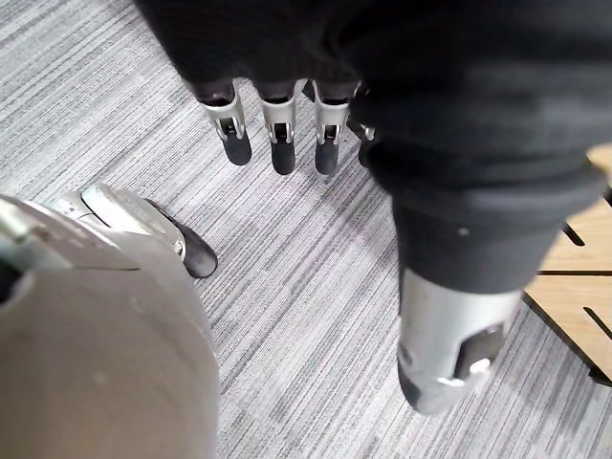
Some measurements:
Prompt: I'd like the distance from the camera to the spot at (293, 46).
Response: ~7.4 cm

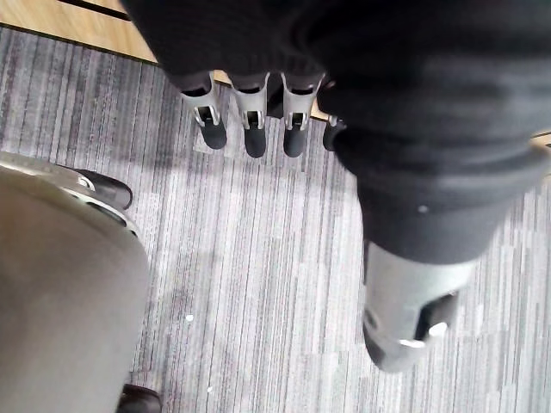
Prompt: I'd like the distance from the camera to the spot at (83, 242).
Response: ~14.3 cm

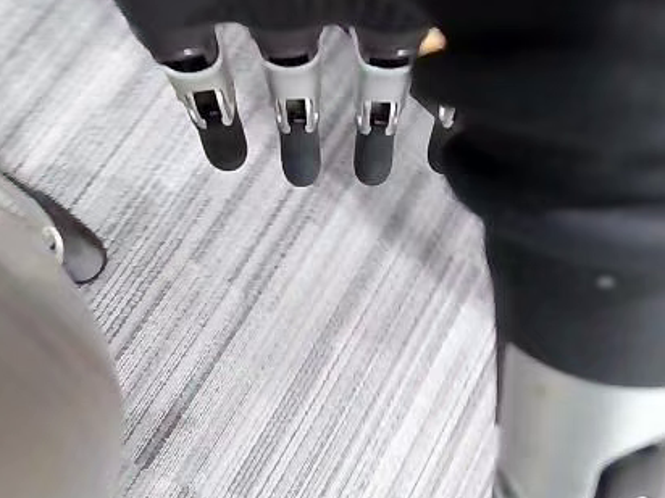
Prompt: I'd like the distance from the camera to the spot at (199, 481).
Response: ~58.5 cm

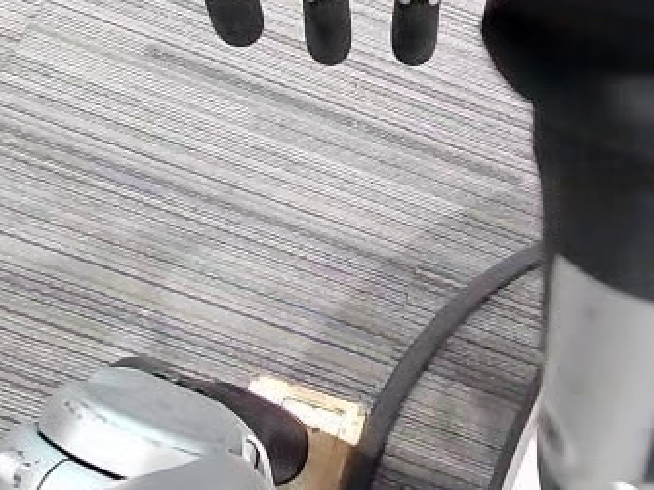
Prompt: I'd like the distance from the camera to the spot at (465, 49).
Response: ~64.2 cm

